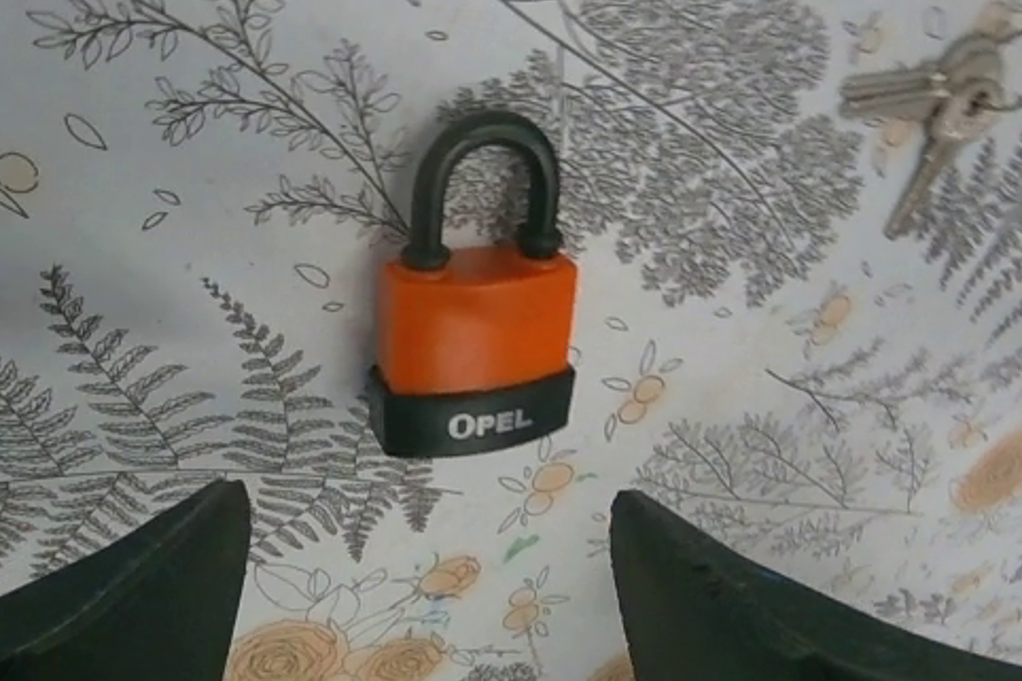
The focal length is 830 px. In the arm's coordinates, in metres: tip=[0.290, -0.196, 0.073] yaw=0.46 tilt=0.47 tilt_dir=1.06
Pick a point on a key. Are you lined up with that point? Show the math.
Key: at (965, 115)
Going straight down, the gripper lands at: (336, 356)
Error right in the picture ≈ 0.162 m
Error up in the picture ≈ 0.041 m
Picture right, in the arm's axes = (cos(yaw), sin(yaw)) = (cos(0.46), sin(0.46)) = (0.896, 0.444)
Picture up, in the arm's axes = (-sin(yaw), cos(yaw)) = (-0.444, 0.896)
Move = error right × picture right + error up × picture up = 0.162 × (0.896, 0.444) + 0.041 × (-0.444, 0.896) = (0.127, 0.109) m
New position = tip + move = (0.290, -0.196) + (0.127, 0.109) = (0.417, -0.087) m
Length of the move = √(0.127² + 0.109²) = 0.167 m
Lined up (within 0.02 m)? 0.167 ≥ 0.02, so no
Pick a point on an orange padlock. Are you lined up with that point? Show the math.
Orange padlock: at (471, 376)
Going straight down, the gripper lands at: (336, 356)
Error right in the picture ≈ 0.023 m
Error up in the picture ≈ 0.003 m
Picture right, in the arm's axes = (cos(yaw), sin(yaw)) = (cos(0.46), sin(0.46)) = (0.896, 0.444)
Picture up, in the arm's axes = (-sin(yaw), cos(yaw)) = (-0.444, 0.896)
Move = error right × picture right + error up × picture up = 0.023 × (0.896, 0.444) + 0.003 × (-0.444, 0.896) = (0.019, 0.013) m
New position = tip + move = (0.290, -0.196) + (0.019, 0.013) = (0.309, -0.183) m
Length of the move = √(0.019² + 0.013²) = 0.023 m
Lined up (within 0.02 m)? 0.023 ≥ 0.02, so no
